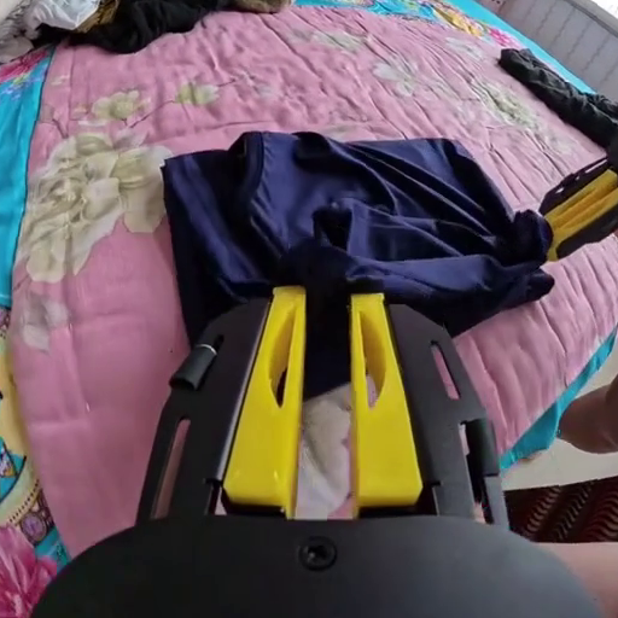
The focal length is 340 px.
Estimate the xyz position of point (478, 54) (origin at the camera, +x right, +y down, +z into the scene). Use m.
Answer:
(0.440, -0.668, 0.665)

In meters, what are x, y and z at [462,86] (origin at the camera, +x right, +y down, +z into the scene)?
(0.305, -0.447, 0.546)

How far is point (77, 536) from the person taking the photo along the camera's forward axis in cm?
15.0

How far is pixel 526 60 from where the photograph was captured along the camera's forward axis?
26.14 inches

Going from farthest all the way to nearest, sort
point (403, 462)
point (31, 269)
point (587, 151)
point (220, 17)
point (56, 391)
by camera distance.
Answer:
1. point (587, 151)
2. point (220, 17)
3. point (31, 269)
4. point (56, 391)
5. point (403, 462)

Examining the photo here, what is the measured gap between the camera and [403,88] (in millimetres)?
464

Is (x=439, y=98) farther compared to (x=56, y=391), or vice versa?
(x=439, y=98)

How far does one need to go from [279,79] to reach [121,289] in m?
0.361

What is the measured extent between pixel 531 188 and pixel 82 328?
0.555m

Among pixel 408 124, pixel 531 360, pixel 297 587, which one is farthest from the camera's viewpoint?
pixel 408 124

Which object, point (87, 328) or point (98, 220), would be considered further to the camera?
point (98, 220)

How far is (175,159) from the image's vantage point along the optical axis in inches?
9.99

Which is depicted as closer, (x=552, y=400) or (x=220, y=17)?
(x=552, y=400)

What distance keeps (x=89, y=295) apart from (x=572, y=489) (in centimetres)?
75.2

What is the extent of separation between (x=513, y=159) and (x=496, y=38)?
103.9cm

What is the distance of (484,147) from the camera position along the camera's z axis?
438 mm

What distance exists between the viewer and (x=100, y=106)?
314 mm

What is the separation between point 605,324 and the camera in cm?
34.2

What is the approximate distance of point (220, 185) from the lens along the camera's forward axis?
0.838ft

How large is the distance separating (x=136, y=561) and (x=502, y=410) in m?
0.290

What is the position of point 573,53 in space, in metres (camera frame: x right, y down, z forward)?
(1.527, -1.474, 1.220)

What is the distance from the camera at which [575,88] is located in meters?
0.640

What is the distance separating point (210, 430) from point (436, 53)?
839 mm
